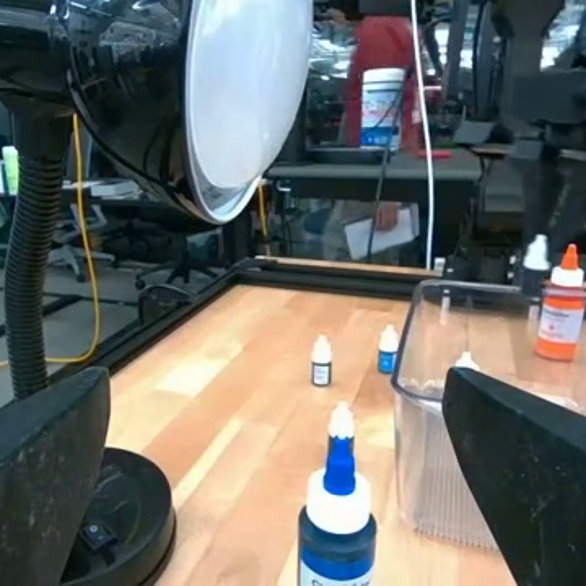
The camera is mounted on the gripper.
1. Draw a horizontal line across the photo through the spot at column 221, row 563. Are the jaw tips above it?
Yes.
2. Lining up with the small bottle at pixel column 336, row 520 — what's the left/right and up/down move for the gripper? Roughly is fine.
Translate 3cm right and 10cm down.
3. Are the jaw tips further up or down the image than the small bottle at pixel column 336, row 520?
In the image, the jaw tips appear further up.
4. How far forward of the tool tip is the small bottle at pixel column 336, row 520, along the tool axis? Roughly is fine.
8cm forward.
